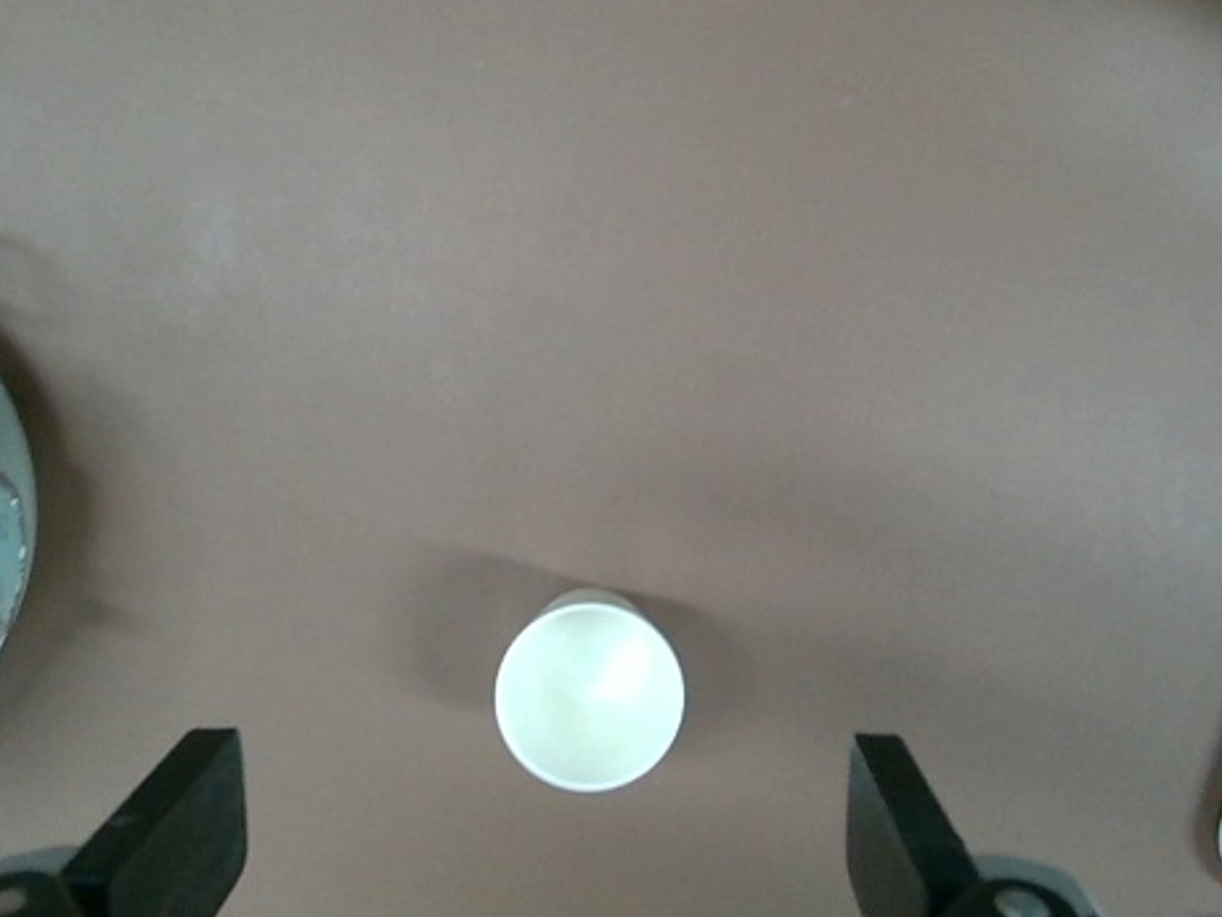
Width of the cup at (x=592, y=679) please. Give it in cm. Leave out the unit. 7.6
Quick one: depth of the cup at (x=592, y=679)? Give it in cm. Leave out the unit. 42.5
